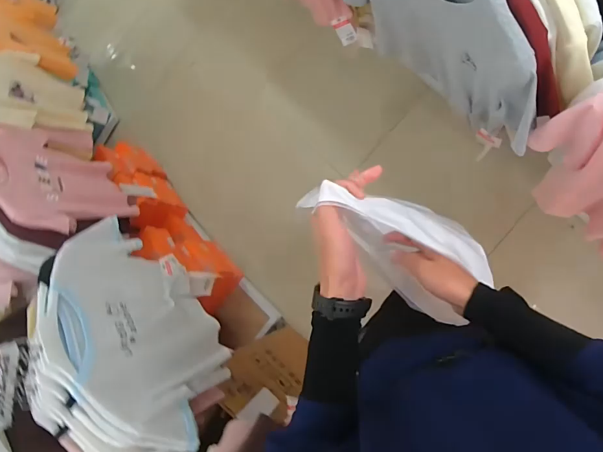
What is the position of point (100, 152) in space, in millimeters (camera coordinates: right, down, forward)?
(-899, -307, 1551)

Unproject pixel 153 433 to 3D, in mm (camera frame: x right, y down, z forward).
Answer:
(-317, 374, 657)

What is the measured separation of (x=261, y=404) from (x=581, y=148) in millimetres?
971

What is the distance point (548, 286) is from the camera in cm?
133.7

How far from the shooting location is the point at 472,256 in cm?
48.6

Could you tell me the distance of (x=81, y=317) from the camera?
693 mm

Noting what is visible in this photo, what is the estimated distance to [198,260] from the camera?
144.7cm

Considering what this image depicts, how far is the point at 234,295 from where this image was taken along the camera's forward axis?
1.618 m

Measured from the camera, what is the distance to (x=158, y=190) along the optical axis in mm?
1676

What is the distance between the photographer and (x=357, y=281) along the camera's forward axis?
424mm

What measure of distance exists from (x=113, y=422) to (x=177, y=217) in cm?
117.3

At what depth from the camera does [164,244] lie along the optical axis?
4.354 feet

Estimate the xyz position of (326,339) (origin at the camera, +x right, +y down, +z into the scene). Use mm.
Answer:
(23, 122, 418)

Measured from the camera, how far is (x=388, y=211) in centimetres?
43.2
